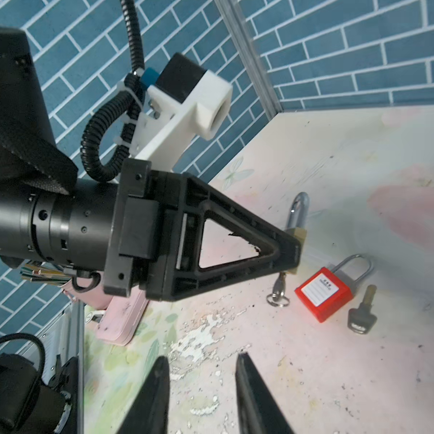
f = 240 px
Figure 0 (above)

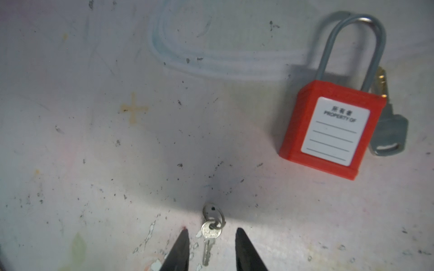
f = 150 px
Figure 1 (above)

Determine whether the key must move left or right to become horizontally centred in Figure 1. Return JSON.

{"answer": "left"}

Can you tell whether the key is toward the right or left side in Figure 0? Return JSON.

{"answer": "right"}

